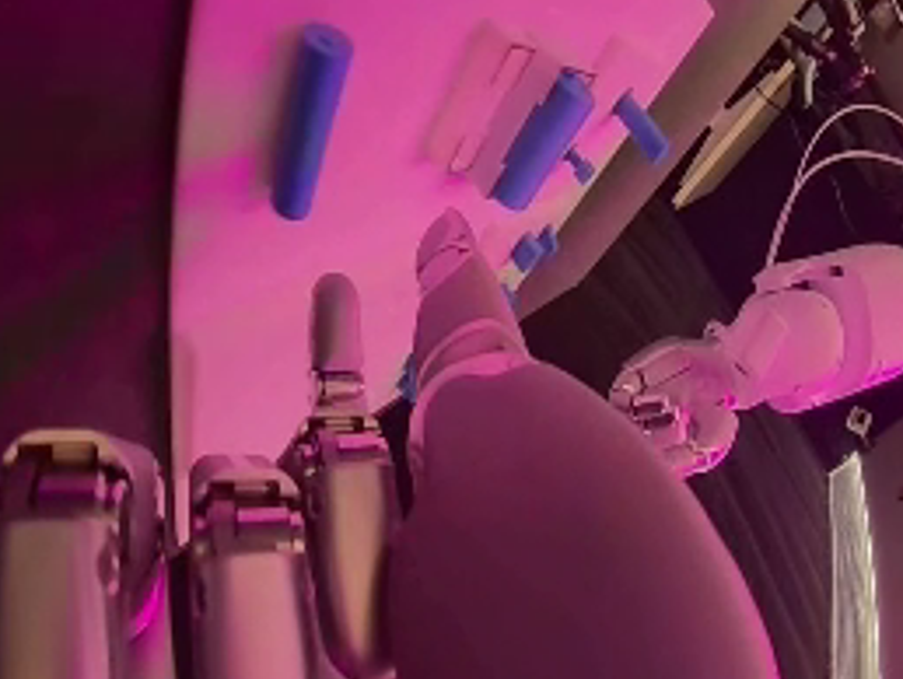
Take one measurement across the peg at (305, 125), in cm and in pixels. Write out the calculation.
Physical span ~ 4.8 cm
Edge pixels: (284, 214), (331, 24)
Apparent span = sqrt((331 - 284)**2 + (214 - 24)**2) = 196 px
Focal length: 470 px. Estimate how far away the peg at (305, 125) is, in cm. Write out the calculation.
Distance from the camera = focal length * physical span / apparent span = 470 * 4.8 / 196 = 11.5 cm
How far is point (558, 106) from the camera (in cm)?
18.4
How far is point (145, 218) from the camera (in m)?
0.119
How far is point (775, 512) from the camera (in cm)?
181.5
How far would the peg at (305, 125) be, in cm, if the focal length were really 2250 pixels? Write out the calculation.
Distance from the camera = focal length * physical span / apparent span = 2250 * 4.8 / 196 = 55.1 cm
